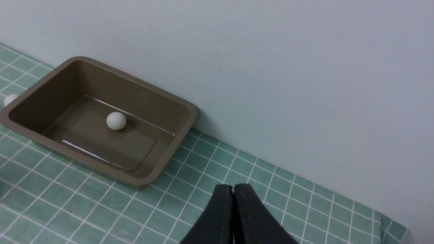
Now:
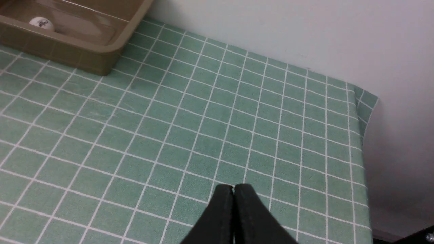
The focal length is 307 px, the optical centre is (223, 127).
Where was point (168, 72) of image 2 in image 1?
[196, 188]
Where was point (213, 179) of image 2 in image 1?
out of view
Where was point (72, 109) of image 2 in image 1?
[105, 226]
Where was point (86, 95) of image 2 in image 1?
[119, 211]
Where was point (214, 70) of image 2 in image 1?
hidden
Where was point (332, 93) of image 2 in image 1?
[357, 222]
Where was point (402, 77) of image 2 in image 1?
[432, 217]
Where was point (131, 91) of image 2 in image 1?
[159, 209]
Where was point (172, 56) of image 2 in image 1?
[203, 170]
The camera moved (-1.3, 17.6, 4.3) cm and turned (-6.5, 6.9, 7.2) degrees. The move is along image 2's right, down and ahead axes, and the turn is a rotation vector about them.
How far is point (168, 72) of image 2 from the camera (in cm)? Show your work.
In image 1: (196, 188)
Lens distortion: small
With the camera's turn undone = (196, 188) rotated by (6.5, -6.9, -7.2) degrees = (165, 158)
Disparity in y = 158 - 72 = 86 px
Pixels from centre = 158 - 127 = 31 px
Depth = (focal length * move down - pixels from centre * move ahead) / disparity = (307 * 17.6 - 31 * 4.3) / 86 = (5403.2 - 133.3) / 86 = 5269.9 / 86 = 61.3 cm
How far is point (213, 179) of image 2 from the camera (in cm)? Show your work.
In image 1: out of view, so can't triangulate
Depth by eye ~ 49.2 cm
